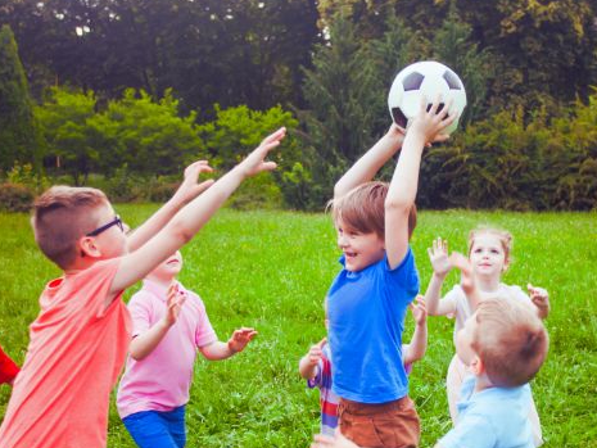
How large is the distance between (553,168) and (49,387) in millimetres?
20398

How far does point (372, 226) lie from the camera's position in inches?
123

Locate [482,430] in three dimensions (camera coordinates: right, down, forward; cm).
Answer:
(59, 67, 240)

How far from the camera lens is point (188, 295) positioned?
409 cm

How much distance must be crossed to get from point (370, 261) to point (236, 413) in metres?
3.28

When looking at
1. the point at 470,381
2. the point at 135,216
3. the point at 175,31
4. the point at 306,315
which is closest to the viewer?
the point at 470,381

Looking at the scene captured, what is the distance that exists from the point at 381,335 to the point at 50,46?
151 ft

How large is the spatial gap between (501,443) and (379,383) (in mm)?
691

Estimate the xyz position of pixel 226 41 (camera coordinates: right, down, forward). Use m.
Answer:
(-4.08, -10.50, 45.23)

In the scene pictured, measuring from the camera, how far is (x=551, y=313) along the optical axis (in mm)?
8050

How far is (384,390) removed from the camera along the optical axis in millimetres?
3043

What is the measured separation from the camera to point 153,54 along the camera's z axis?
152 ft

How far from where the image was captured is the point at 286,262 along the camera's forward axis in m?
11.9

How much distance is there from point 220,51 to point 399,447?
43916 millimetres

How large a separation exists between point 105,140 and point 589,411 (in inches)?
998

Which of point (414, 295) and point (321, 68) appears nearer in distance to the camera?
point (414, 295)

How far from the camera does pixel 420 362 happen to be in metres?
7.04

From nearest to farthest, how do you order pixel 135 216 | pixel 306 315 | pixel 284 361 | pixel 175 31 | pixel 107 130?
1. pixel 284 361
2. pixel 306 315
3. pixel 135 216
4. pixel 107 130
5. pixel 175 31

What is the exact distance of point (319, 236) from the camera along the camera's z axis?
14701mm

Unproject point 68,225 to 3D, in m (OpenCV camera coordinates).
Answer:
(-0.83, 0.01, 2.86)

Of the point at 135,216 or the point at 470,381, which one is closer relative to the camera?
the point at 470,381

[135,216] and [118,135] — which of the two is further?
[118,135]

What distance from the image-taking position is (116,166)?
29.0 metres
